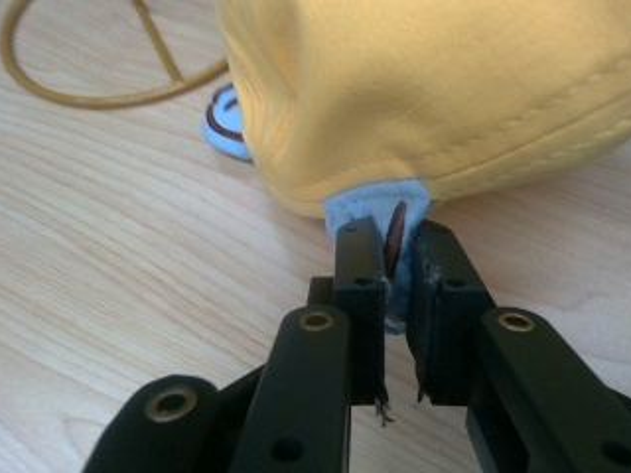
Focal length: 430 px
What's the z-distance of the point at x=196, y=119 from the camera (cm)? about 21.9 centimeters
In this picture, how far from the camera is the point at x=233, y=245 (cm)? about 18.3 centimeters
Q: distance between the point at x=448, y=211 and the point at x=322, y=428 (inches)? about 5.8 inches
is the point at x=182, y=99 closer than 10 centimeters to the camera no
